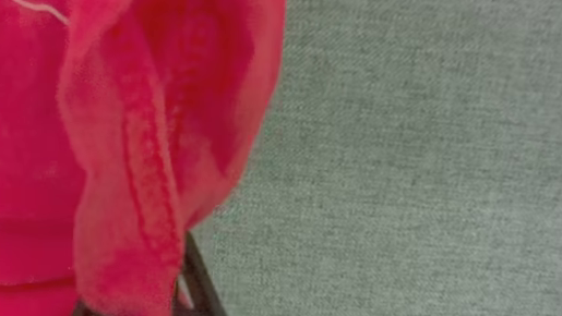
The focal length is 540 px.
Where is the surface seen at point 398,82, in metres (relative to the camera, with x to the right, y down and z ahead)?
(0.026, -0.018, 0.136)

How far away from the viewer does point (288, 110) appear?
5.25 inches

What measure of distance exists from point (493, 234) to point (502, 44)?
48mm

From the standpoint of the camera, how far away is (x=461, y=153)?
5.68 inches

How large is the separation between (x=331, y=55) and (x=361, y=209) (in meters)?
0.04

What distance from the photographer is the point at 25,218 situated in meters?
0.13

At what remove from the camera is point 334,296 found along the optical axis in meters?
0.15

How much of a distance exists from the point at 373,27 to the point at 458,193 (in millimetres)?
47

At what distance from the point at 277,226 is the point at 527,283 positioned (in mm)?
68

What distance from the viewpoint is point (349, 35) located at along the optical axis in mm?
131

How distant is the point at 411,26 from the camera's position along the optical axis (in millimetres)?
134

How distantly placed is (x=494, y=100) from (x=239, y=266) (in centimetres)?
7.3

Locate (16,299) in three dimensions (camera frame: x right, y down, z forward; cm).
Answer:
(-7.0, 3.8, 13.1)

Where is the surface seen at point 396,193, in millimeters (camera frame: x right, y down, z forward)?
(27, 9, 144)

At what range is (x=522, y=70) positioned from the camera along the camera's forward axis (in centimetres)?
14.1

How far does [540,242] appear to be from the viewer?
0.16 meters

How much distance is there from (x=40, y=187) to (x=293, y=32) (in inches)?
2.80

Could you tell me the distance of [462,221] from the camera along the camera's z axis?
0.491ft
